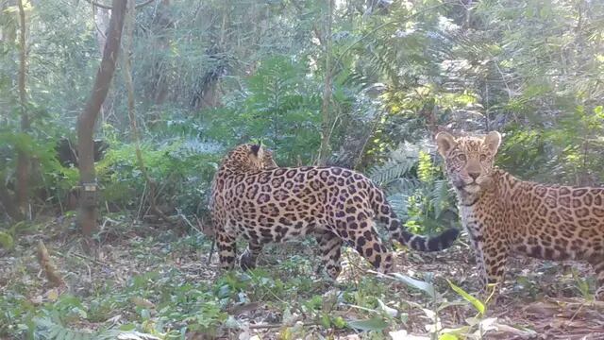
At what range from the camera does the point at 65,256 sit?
8.59 meters

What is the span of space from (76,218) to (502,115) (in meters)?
5.65

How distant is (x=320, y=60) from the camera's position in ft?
36.6

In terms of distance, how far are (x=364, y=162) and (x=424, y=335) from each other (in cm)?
717

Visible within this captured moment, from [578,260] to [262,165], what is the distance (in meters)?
3.80

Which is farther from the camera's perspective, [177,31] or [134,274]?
[177,31]

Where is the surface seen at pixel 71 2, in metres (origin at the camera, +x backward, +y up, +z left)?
(-21.38, 4.56, 6.28)

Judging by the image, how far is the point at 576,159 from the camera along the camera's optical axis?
828 cm

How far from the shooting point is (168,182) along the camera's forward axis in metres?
11.2

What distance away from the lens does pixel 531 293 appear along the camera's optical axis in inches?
256

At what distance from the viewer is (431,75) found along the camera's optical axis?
10664 mm

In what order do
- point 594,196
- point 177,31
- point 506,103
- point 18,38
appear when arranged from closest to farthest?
point 594,196 < point 506,103 < point 18,38 < point 177,31

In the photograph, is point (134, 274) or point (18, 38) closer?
point (134, 274)

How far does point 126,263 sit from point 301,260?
2001 millimetres

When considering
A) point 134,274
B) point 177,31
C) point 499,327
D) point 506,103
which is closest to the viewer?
point 499,327

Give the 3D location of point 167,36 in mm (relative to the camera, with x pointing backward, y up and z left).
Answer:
(-20672, 3513, 3538)

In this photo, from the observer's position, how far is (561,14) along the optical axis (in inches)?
332

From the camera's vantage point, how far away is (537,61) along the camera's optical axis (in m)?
9.15

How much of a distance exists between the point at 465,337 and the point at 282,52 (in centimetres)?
1442

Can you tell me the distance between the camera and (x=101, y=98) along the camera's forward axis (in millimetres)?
8828

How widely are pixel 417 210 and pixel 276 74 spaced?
110 inches

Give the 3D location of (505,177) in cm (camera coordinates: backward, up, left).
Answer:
(-725, -7, -188)

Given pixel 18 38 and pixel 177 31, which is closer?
pixel 18 38
